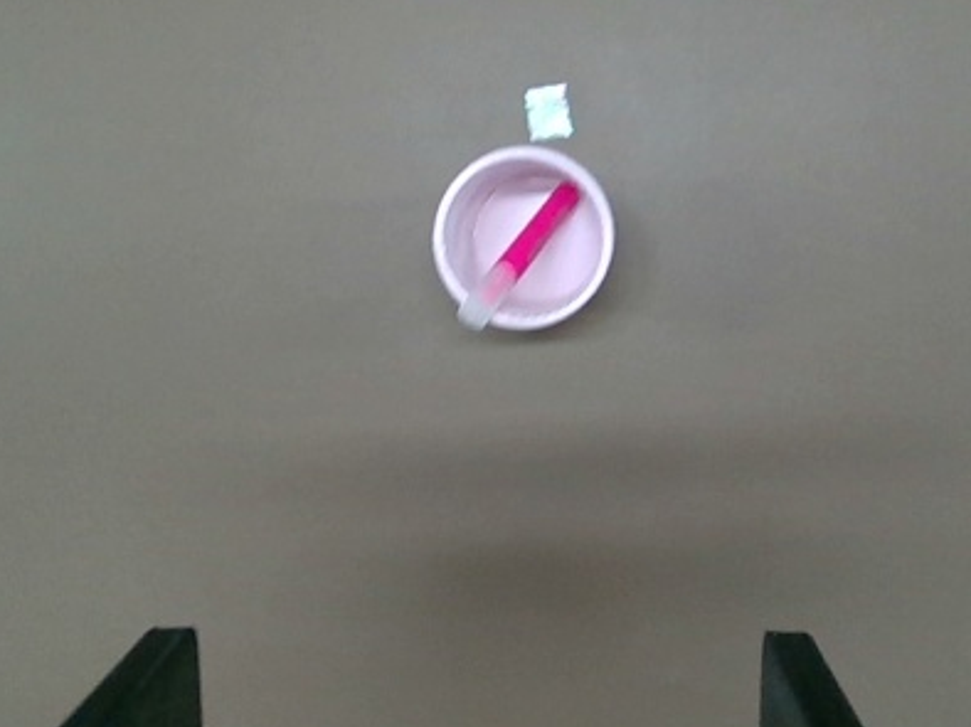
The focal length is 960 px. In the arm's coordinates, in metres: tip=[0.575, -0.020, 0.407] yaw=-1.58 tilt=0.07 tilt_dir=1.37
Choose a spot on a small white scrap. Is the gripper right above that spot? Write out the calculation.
Small white scrap: pixel (550, 109)
Going straight down, the gripper lands at: (578, 344)
Error right in the picture ≈ -0.014 m
Error up in the picture ≈ 0.140 m
Picture right, in the arm's axes = (cos(yaw), sin(yaw)) = (cos(-1.58), sin(-1.58)) = (-0.009, -1.000)
Picture up, in the arm's axes = (-sin(yaw), cos(yaw)) = (1.000, -0.009)
Move = error right × picture right + error up × picture up = -0.014 × (-0.009, -1.000) + 0.140 × (1.000, -0.009) = (0.140, 0.013) m
Target = tip + move = (0.575, -0.020) + (0.140, 0.013) = (0.715, -0.007) m
Distance to move = √(0.140² + 0.013²) = 0.141 m
Lined up (within 0.02 m)? 0.141 ≥ 0.02, so no
